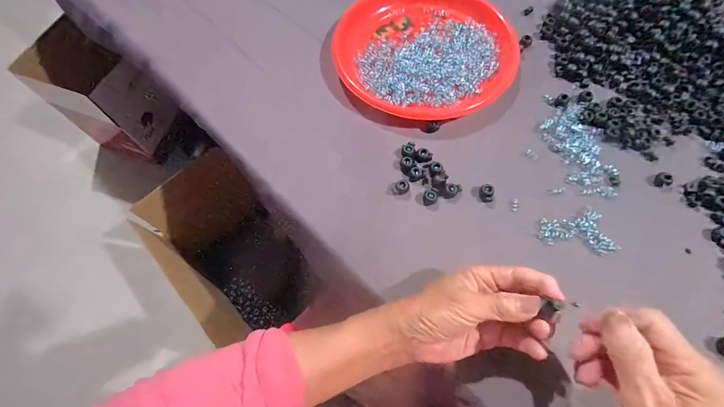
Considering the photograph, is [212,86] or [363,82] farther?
[212,86]

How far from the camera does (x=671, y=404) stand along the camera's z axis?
0.676ft

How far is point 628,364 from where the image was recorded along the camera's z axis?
22.3cm

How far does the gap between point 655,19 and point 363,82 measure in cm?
37.2

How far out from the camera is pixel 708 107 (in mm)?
406

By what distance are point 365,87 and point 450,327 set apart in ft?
0.968

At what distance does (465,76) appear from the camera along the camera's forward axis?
1.417 ft

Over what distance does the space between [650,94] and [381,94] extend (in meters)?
0.317

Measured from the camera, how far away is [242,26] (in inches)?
21.65

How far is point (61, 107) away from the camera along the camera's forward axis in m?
0.979

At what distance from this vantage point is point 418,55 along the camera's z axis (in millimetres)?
446

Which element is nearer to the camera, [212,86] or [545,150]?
[545,150]

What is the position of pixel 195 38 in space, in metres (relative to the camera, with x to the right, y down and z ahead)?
(-0.259, -0.257, 0.530)

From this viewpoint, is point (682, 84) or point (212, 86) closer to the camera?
point (682, 84)

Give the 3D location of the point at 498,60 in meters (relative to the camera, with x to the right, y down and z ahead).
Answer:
(0.171, -0.180, 0.438)

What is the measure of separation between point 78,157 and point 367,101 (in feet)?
3.685

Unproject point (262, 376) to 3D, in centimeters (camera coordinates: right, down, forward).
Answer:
(-8.1, 14.1, 27.6)

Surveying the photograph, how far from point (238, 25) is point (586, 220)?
0.558 m

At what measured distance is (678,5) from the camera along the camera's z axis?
17.14 inches

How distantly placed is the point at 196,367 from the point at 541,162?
403 millimetres

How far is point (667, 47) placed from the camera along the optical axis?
1.416ft

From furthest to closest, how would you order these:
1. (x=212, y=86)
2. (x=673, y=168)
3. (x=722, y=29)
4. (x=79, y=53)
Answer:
(x=79, y=53)
(x=212, y=86)
(x=722, y=29)
(x=673, y=168)

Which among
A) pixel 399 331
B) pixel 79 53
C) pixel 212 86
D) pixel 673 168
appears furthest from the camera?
pixel 79 53
